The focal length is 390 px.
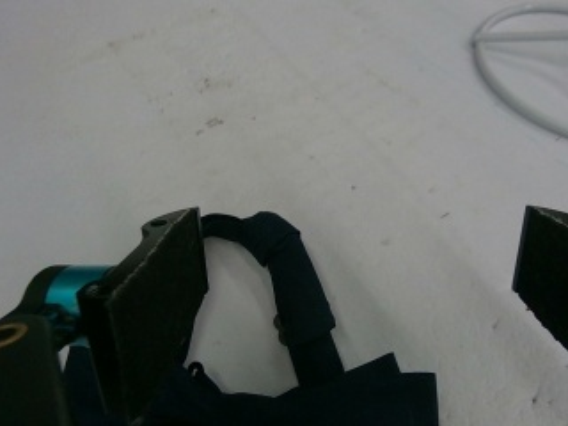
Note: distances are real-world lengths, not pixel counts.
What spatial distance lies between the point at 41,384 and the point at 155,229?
0.043 metres

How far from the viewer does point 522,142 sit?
0.198 m

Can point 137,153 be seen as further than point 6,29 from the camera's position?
No

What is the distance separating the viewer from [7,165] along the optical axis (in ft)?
0.659

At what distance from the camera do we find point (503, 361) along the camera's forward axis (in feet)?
0.455

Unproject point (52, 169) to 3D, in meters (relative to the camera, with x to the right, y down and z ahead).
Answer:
(-0.113, -0.021, 0.199)

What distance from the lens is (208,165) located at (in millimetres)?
197

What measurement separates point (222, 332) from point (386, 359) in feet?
0.205

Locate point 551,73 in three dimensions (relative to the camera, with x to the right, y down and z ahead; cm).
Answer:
(16.9, -8.8, 22.8)

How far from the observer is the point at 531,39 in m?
0.247

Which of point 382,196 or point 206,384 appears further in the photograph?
point 382,196

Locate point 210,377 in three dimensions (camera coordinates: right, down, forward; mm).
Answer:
(-26, 59, 141)

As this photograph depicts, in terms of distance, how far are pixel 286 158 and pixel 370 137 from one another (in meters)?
0.047

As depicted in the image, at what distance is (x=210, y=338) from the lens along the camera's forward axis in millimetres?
149

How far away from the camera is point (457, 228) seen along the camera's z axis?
17.1cm

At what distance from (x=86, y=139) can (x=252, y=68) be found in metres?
0.101

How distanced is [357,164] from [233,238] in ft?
0.240

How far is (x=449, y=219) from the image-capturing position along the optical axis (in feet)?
0.570

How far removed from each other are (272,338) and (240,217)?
0.189 feet

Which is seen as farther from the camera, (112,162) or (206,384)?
(112,162)

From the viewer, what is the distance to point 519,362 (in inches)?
5.42

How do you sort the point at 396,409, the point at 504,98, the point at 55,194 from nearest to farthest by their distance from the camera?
the point at 396,409
the point at 55,194
the point at 504,98

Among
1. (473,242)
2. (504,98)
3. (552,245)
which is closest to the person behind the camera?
(552,245)
